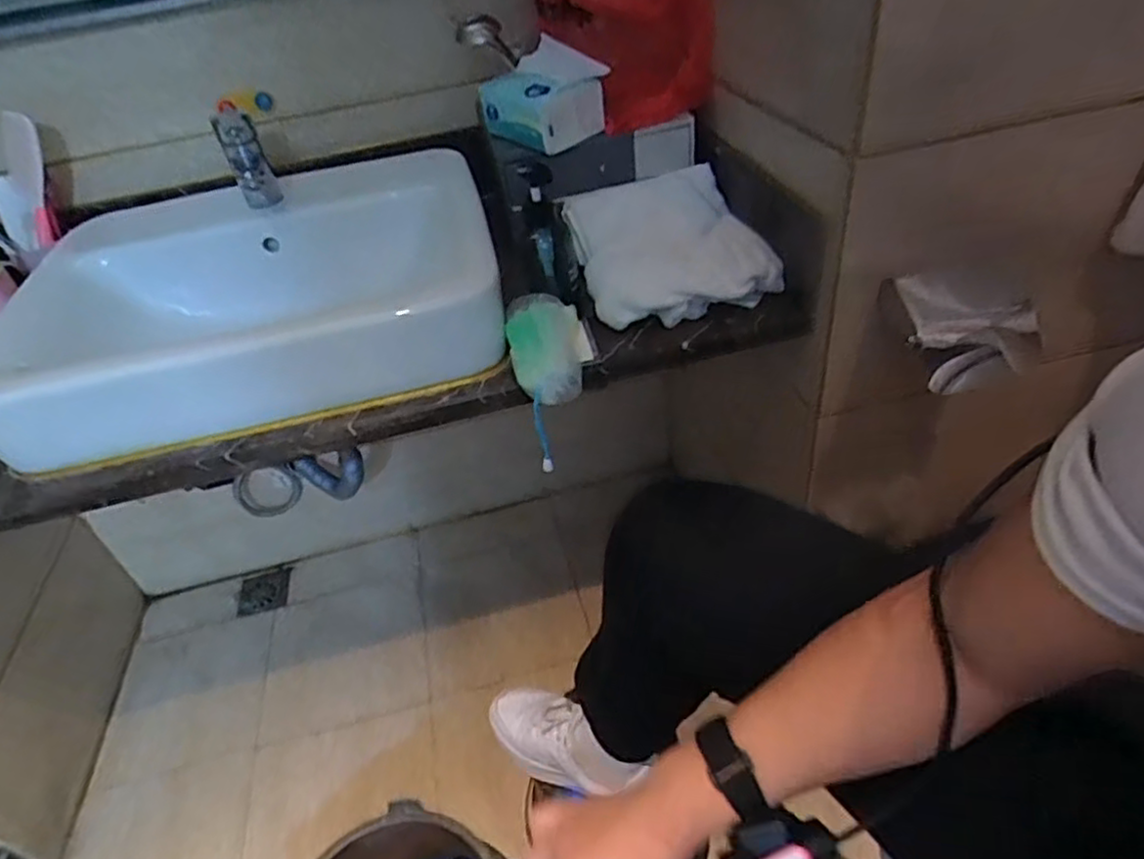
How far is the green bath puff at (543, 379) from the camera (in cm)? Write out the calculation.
Opposite edges: (519, 297), (551, 472)
Real span ≈ 18.2 cm
Span in pixels = √((551 - 519)² + (472 - 297)²) = 178 px
Focal length ≈ 680 px
Depth = focal length · real span / span in pixels = 680 · 18.2 / 178 = 69.5 cm
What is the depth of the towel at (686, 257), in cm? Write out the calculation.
Opposite edges: (587, 292), (770, 246)
Real span ≈ 22.2 cm
Span in pixels = √((770 - 587)² + (292 - 246)²) = 189 px
Depth = focal length · real span / span in pixels = 680 · 22.2 / 189 = 79.9 cm
